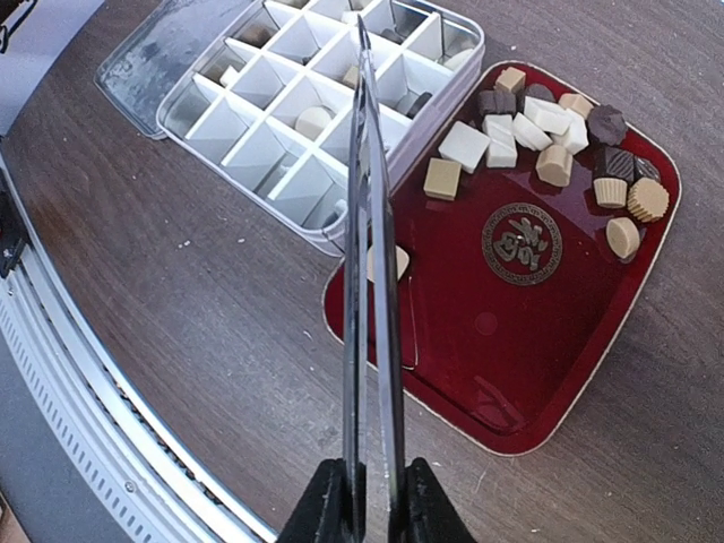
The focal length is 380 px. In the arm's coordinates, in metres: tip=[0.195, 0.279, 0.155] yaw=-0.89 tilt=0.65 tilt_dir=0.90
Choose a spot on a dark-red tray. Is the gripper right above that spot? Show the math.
Dark-red tray: pixel (503, 353)
Going straight down, the gripper lands at: (373, 473)
Error right in the image ≈ 0.060 m
Error up in the image ≈ 0.029 m
Image right, in the arm's axes = (cos(yaw), sin(yaw)) = (cos(-0.89), sin(-0.89)) = (0.629, -0.777)
Image up, in the arm's axes = (-sin(yaw), cos(yaw)) = (0.777, 0.629)
Move = error right · image right + error up · image up = 0.060 · (0.629, -0.777) + 0.029 · (0.777, 0.629) = (0.060, -0.028) m
Target = tip + move = (0.195, 0.279) + (0.060, -0.028) = (0.255, 0.251) m
Distance to move = √(0.060² + (-0.028)²) = 0.066 m
Lined up (within 0.02 m)? 0.066 ≥ 0.02, so no
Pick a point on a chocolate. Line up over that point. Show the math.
Chocolate: pixel (606, 127)
Going straight down, the gripper lands at: (373, 473)
Error right in the image ≈ 0.146 m
Error up in the image ≈ 0.169 m
Image right, in the arm's axes = (cos(yaw), sin(yaw)) = (cos(-0.89), sin(-0.89)) = (0.629, -0.777)
Image up, in the arm's axes = (-sin(yaw), cos(yaw)) = (0.777, 0.629)
Move = error right · image right + error up · image up = 0.146 · (0.629, -0.777) + 0.169 · (0.777, 0.629) = (0.223, -0.007) m
Target = tip + move = (0.195, 0.279) + (0.223, -0.007) = (0.418, 0.272) m
Distance to move = √(0.223² + (-0.007)²) = 0.223 m
Lined up to begin with (within 0.02 m)? 0.223 ≥ 0.02, so no
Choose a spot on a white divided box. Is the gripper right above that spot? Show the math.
White divided box: pixel (279, 61)
Going straight down, the gripper lands at: (373, 473)
Error right in the image ≈ -0.075 m
Error up in the image ≈ 0.227 m
Image right, in the arm's axes = (cos(yaw), sin(yaw)) = (cos(-0.89), sin(-0.89)) = (0.629, -0.777)
Image up, in the arm's axes = (-sin(yaw), cos(yaw)) = (0.777, 0.629)
Move = error right · image right + error up · image up = -0.075 · (0.629, -0.777) + 0.227 · (0.777, 0.629) = (0.129, 0.201) m
Target = tip + move = (0.195, 0.279) + (0.129, 0.201) = (0.324, 0.480) m
Distance to move = √(0.129² + 0.201²) = 0.239 m
Lined up (within 0.02 m)? 0.239 ≥ 0.02, so no
